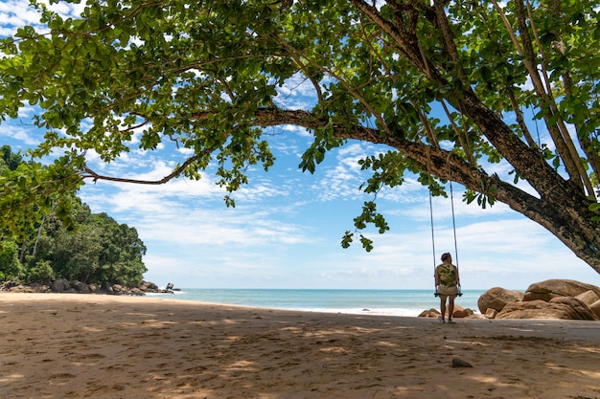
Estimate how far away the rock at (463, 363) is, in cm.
389.9
